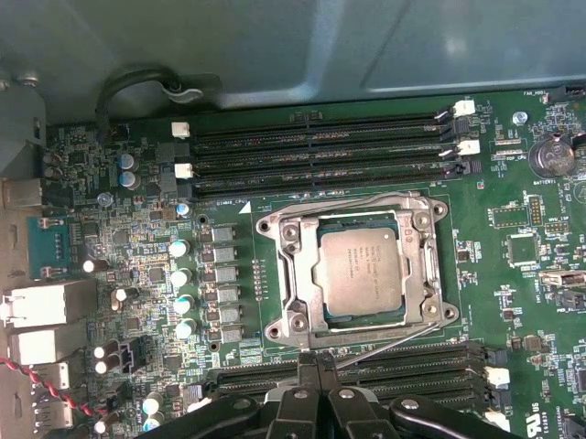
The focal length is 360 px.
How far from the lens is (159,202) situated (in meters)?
0.19

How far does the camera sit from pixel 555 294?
0.20 metres

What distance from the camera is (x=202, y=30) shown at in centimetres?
12.9

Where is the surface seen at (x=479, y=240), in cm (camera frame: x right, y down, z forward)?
(10.1, 0.9, 19.6)

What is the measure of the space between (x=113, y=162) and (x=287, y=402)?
0.506 feet

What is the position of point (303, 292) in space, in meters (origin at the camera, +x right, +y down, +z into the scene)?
(0.005, 0.035, 0.184)

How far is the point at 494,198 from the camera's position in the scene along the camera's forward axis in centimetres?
19.7

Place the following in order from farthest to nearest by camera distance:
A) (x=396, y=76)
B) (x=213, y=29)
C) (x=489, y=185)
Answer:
1. (x=489, y=185)
2. (x=396, y=76)
3. (x=213, y=29)

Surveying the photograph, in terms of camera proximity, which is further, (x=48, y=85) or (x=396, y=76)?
(x=396, y=76)

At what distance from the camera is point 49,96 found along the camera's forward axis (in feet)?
0.52

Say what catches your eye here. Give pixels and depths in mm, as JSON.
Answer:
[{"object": "cpu cover", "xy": [430, 264], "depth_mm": 188}, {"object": "thin locking lever rod", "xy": [388, 347], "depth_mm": 190}]

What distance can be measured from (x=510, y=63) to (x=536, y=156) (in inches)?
2.14

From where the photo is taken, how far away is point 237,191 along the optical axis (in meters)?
0.19

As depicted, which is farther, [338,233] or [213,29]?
[338,233]

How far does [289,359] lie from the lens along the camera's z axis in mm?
188

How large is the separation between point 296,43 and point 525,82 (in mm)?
135

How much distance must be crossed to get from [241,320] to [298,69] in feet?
0.42

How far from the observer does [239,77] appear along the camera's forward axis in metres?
0.17
